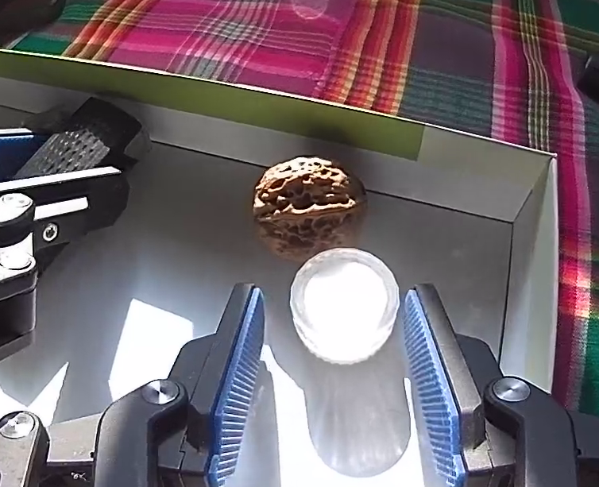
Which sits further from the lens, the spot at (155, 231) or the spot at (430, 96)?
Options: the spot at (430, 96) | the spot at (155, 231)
the spot at (430, 96)
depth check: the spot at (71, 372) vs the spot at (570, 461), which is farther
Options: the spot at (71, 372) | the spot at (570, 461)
the spot at (71, 372)
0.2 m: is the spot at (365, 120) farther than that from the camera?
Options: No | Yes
No
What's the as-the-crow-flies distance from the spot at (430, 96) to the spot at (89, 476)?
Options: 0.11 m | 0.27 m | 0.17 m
0.17 m
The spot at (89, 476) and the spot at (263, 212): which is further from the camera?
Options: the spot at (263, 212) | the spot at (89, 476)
the spot at (263, 212)
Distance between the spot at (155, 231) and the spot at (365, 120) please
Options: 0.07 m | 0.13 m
0.07 m
